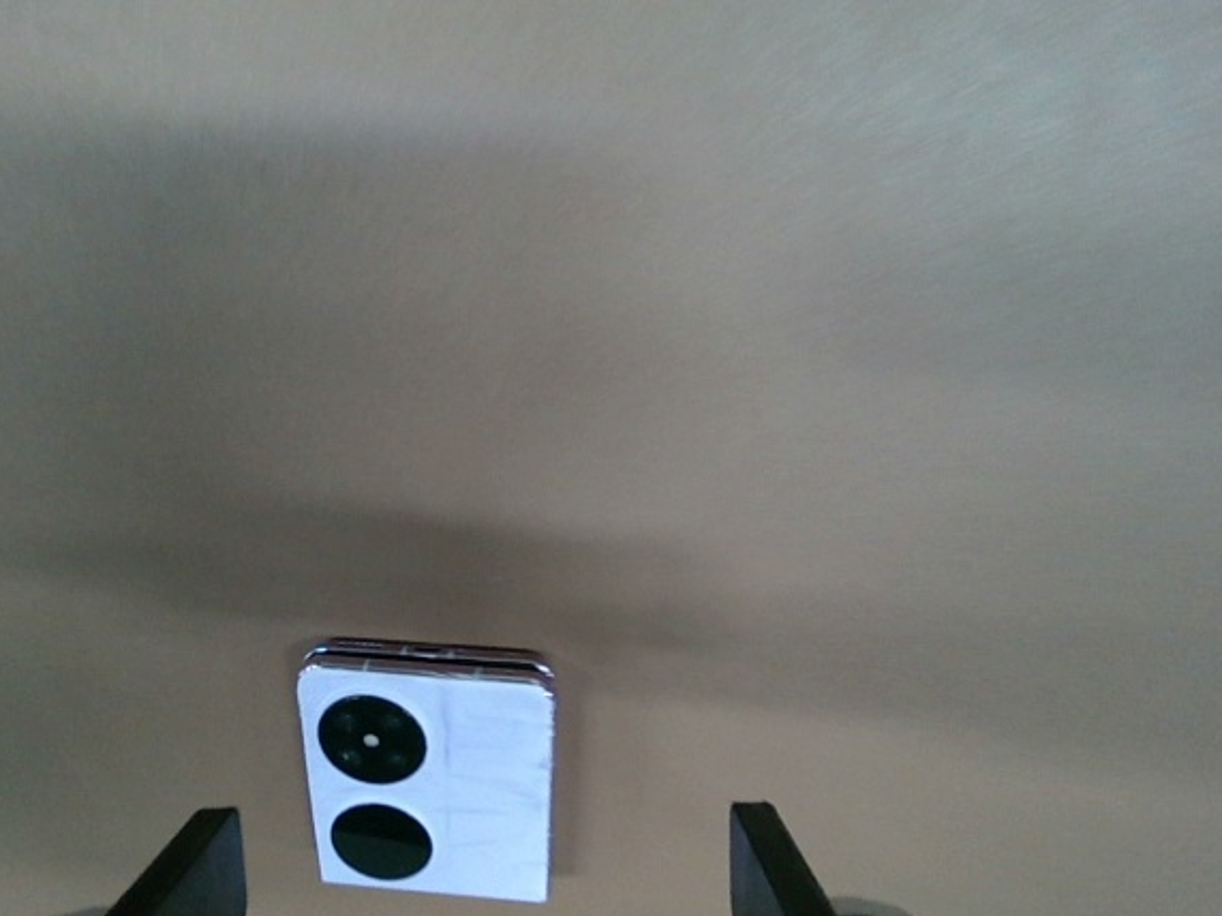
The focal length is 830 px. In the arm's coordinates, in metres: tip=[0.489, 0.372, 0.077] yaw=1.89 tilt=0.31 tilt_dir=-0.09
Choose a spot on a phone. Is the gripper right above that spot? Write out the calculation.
Phone: at (431, 739)
Spot straight below the gripper: (535, 621)
Error right in the picture ≈ -0.028 m
Error up in the picture ≈ -0.030 m
Picture right, in the arm's axes = (cos(yaw), sin(yaw)) = (cos(1.89), sin(1.89)) = (-0.314, 0.949)
Picture up, in the arm's axes = (-sin(yaw), cos(yaw)) = (-0.949, -0.314)
Move = error right × picture right + error up × picture up = -0.028 × (-0.314, 0.949) + (-0.030) × (-0.949, -0.314) = (0.037, -0.017) m
Target = tip + move = (0.489, 0.372) + (0.037, -0.017) = (0.526, 0.355) m
Distance to move = √(0.037² + (-0.017)²) = 0.041 m
Lined up (within 0.02 m)? 0.041 ≥ 0.02, so no
